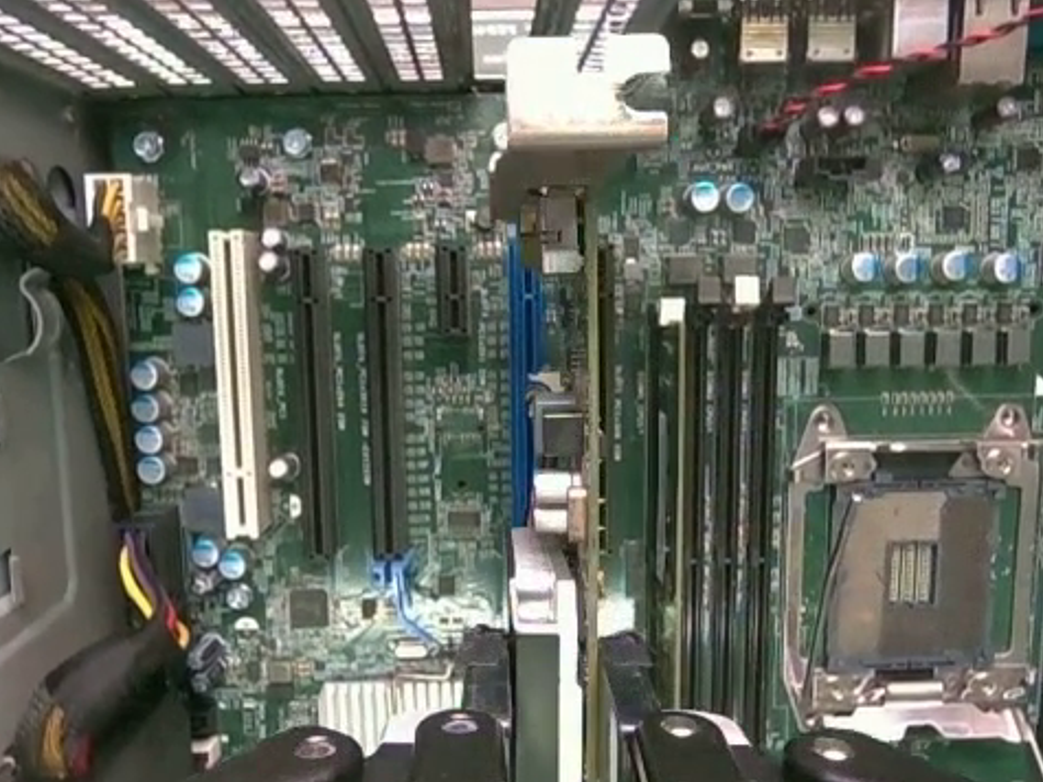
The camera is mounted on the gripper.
The breadth of the square metal-framed processor socket is about 77 mm.
The black parallel memory strips has a depth from the camera of 254 mm.
